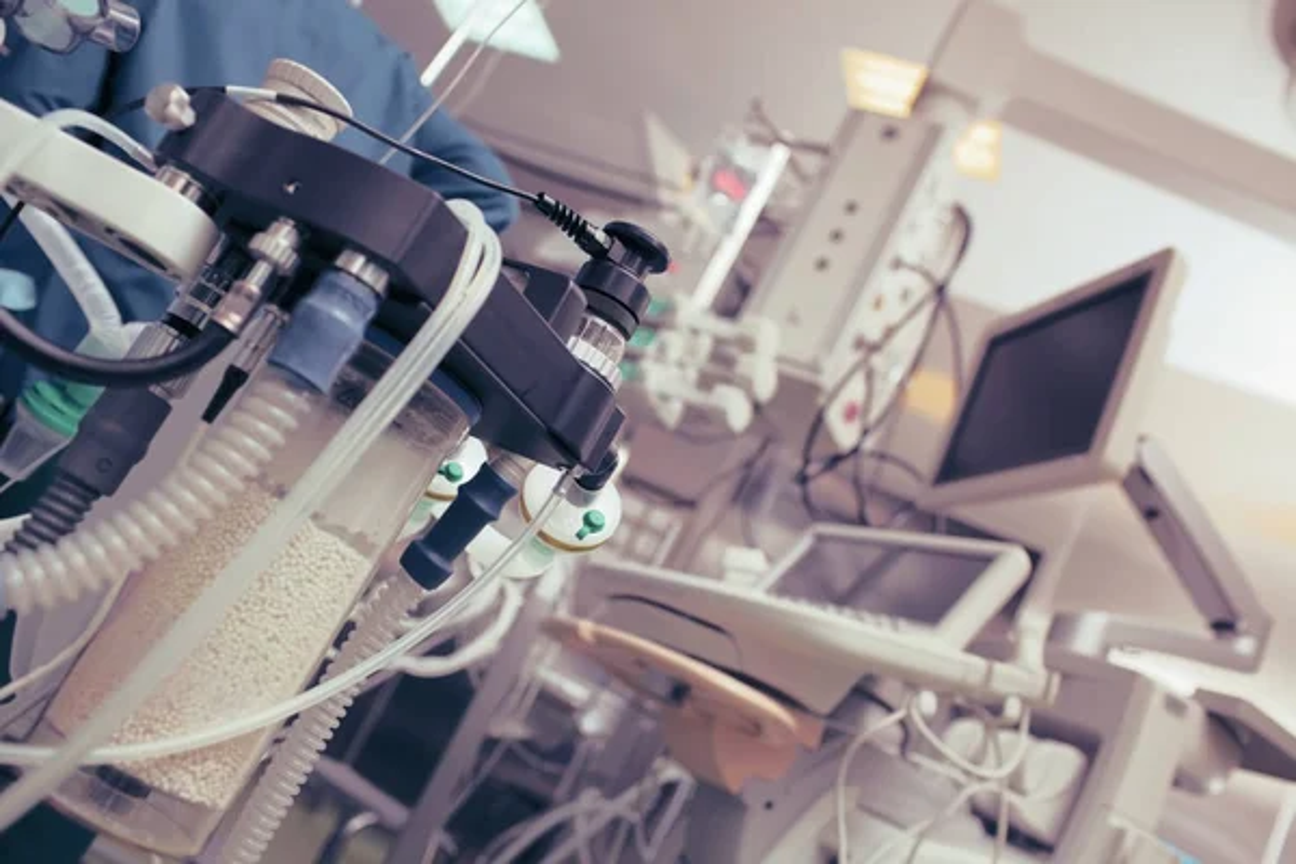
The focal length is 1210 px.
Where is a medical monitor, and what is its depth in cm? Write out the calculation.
Pixel: (1061, 389)
Edges: (947, 506), (1180, 260)
Span in pixels = sqrt((1180 - 947)^2 + (506 - 260)^2) = 339 px
Real span ≈ 37.1 cm
Depth = focal length * real span / span in pixels = 1210 * 37.1 / 339 = 132.4 cm
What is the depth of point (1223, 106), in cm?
165.3
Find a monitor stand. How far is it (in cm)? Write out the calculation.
Pixel: (1191, 571)
Edges: (1150, 439), (1197, 662)
Span in pixels = sqrt((1197 - 1150)^2 + (662 - 439)^2) = 228 px
Real span ≈ 24.4 cm
Depth = focal length * real span / span in pixels = 1210 * 24.4 / 228 = 129.5 cm
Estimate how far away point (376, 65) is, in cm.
96.7
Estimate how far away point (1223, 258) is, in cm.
190.1
